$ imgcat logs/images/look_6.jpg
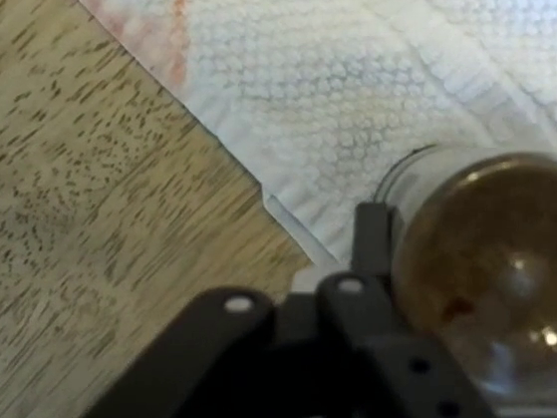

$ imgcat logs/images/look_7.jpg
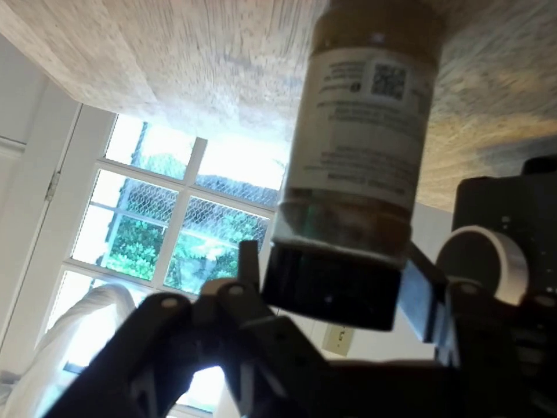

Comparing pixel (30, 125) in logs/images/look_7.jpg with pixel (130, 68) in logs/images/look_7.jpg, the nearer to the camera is pixel (130, 68) in logs/images/look_7.jpg.
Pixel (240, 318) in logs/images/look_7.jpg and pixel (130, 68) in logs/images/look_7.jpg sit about 22.6 cm from each other.
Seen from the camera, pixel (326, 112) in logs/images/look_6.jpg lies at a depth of 22.1 cm.
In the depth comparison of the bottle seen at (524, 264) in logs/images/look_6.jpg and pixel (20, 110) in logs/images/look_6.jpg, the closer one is the bottle seen at (524, 264) in logs/images/look_6.jpg.
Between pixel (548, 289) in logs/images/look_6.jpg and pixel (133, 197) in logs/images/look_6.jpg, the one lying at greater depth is pixel (133, 197) in logs/images/look_6.jpg.
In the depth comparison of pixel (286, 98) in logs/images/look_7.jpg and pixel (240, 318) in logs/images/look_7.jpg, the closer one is pixel (240, 318) in logs/images/look_7.jpg.
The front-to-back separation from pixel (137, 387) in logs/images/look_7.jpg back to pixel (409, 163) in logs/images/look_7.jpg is 5.0 cm.
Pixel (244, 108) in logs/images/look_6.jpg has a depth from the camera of 22.2 cm.
